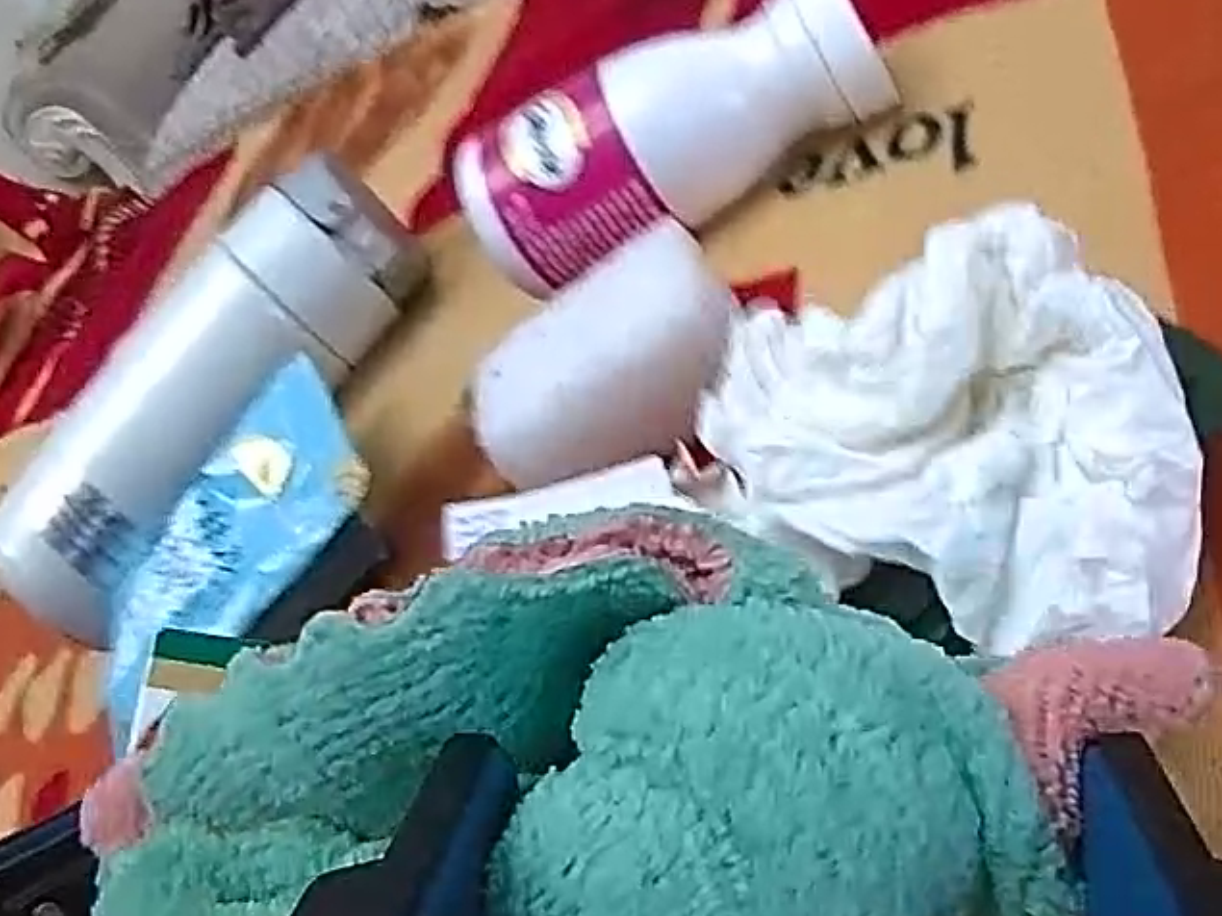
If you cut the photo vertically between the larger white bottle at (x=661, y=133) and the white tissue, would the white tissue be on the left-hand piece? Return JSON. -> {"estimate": "no"}
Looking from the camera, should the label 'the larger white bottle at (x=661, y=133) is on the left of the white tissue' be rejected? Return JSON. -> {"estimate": "no"}
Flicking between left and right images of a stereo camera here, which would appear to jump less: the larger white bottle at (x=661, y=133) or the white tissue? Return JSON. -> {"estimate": "the larger white bottle"}
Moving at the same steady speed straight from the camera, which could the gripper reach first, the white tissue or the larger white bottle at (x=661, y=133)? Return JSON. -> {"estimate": "the white tissue"}
